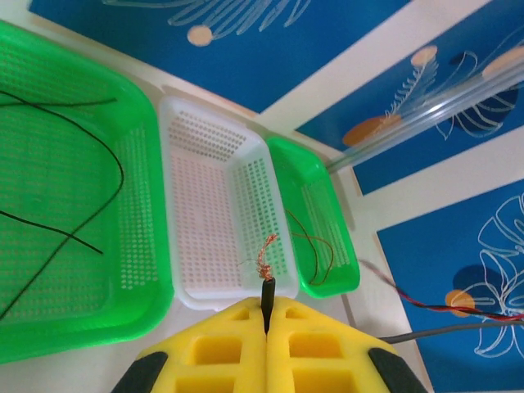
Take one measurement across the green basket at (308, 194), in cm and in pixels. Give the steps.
Actual size ≈ 37.4 cm
Edges: (298, 145), (334, 295)
Apparent size = sqrt((334 - 298)^2 + (295 - 145)^2) = 154 px
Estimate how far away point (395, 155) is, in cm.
90.3
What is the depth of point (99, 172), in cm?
49.3
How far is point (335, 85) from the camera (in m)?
0.653
